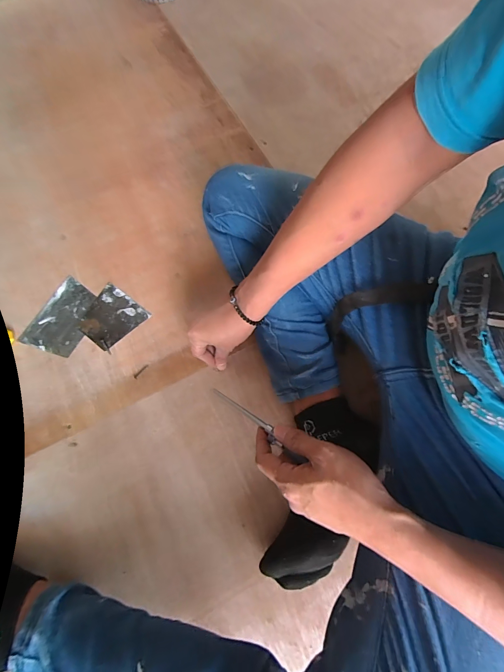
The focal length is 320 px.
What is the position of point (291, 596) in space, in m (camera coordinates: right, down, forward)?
(0.052, 0.343, 0.419)

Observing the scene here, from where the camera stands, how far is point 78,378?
1.731 feet

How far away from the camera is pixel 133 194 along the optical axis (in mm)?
644

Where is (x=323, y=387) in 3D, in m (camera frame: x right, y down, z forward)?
(0.101, 0.072, 0.450)

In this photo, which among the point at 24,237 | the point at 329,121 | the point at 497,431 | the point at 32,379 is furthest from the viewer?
the point at 329,121

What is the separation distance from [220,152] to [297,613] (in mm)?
807

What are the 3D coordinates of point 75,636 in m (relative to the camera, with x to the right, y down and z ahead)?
(-0.186, 0.317, 0.336)

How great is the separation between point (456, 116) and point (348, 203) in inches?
3.98

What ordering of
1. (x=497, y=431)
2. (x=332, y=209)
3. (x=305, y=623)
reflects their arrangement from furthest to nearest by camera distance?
(x=305, y=623), (x=332, y=209), (x=497, y=431)

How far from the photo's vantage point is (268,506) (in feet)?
1.464

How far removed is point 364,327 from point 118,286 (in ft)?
1.416

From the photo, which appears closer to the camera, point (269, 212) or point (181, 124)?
point (269, 212)

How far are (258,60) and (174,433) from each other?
0.890 metres

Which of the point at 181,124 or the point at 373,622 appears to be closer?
the point at 373,622

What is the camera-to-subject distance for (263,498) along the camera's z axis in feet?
1.483

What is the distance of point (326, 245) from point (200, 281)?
0.294 metres

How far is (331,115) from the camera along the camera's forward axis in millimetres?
699

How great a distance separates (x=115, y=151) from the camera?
2.230ft

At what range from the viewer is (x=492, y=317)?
0.243 metres

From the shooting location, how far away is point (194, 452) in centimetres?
48.4

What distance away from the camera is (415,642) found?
256 millimetres

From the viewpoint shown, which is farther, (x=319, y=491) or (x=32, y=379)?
(x=32, y=379)

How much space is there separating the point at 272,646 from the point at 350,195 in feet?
1.759
